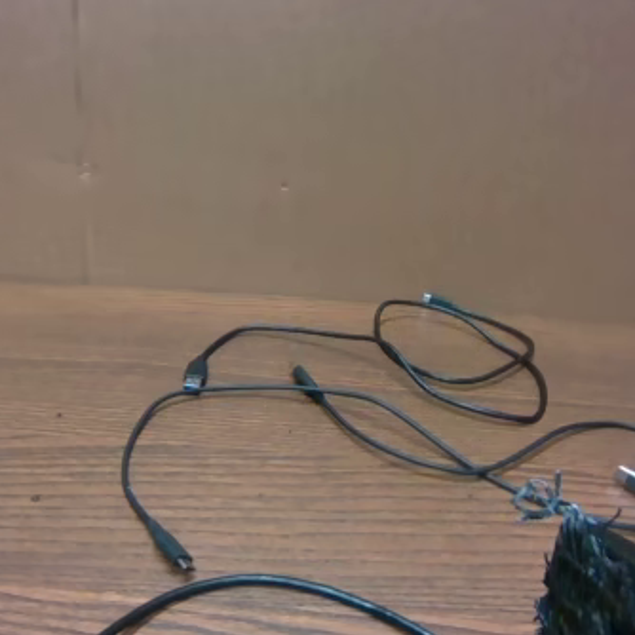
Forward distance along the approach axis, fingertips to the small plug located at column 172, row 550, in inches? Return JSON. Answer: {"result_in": 6.6}
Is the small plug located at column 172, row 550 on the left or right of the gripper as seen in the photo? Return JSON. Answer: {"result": "left"}
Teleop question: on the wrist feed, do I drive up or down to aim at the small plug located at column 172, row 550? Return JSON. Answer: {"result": "down"}
